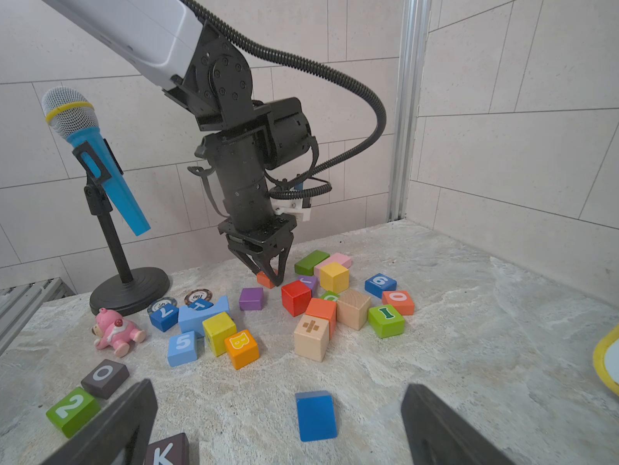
For the blue block at 315,417, the stationary target, which direction must the toy microphone be moved horizontally in the image? Right
which direction in depth does the blue block at 315,417 travel to get to the toy microphone: farther from the camera or closer to it? Farther
Picture-wise, is the toy microphone up or down from the blue block at 315,417? Up
